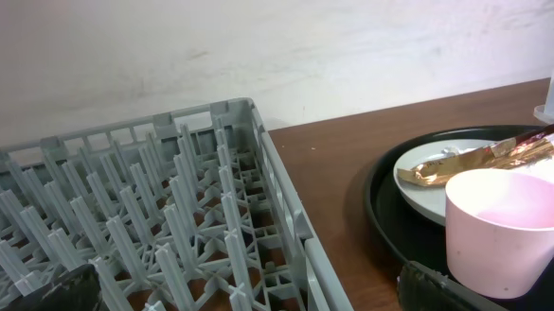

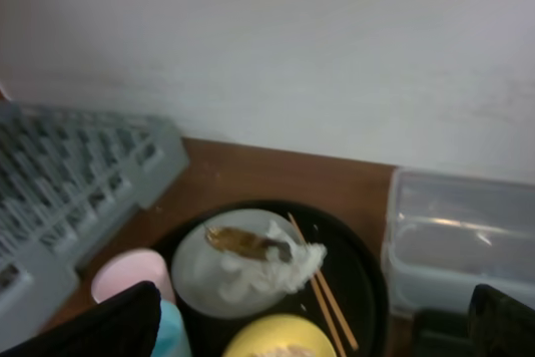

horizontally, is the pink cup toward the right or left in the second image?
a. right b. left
b. left

